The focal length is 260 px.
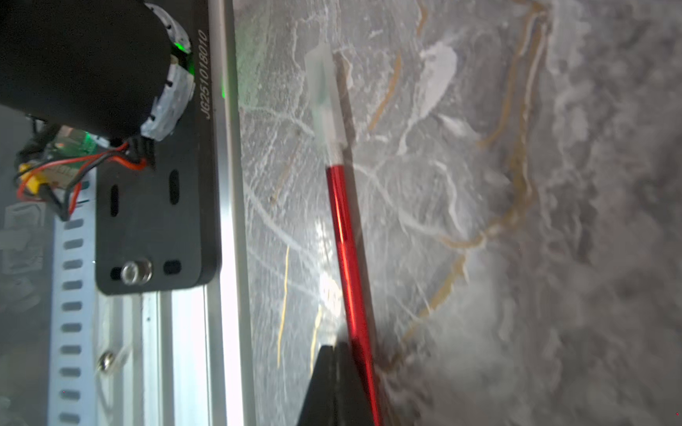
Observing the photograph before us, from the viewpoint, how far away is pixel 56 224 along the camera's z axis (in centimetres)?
15.7

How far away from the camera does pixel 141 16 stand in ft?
0.35

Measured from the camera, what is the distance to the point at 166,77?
0.12m

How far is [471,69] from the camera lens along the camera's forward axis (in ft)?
0.32

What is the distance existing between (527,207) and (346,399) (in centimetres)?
8.0

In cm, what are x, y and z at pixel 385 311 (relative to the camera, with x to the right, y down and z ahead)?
(1.6, 3.4, 9.9)

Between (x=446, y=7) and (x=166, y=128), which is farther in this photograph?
(x=166, y=128)

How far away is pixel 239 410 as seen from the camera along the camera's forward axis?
11.3 cm

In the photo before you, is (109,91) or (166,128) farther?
(166,128)

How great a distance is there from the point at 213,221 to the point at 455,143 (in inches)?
4.25

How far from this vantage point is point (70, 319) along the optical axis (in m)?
0.15

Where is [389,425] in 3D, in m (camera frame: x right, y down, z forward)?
(0.011, 0.046, 0.062)

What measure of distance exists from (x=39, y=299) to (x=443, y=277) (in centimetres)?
23.1

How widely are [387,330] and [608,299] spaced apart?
0.07 m

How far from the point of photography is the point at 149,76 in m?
0.11

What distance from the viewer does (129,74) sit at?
0.10 metres

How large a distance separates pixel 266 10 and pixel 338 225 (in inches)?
4.17

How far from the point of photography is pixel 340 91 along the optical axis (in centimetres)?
11.1

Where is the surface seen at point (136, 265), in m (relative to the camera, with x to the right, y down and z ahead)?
(-0.094, 0.022, 0.119)

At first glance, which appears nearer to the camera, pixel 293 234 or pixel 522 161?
pixel 522 161

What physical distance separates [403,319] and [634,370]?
6.6 centimetres
